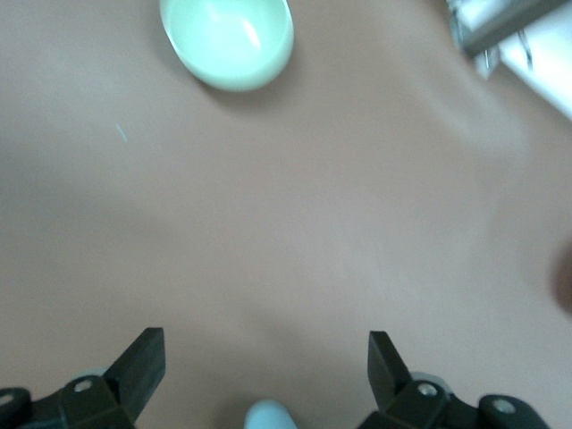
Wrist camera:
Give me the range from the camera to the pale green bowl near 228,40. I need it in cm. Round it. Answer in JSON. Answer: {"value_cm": 41}
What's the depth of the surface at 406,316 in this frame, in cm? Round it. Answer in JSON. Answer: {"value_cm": 48}
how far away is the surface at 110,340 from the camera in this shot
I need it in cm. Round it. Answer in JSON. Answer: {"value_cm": 41}
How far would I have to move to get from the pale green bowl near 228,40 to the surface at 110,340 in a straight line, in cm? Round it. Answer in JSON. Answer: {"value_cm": 38}
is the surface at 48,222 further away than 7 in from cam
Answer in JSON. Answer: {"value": true}
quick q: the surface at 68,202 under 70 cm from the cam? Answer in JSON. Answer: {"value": true}
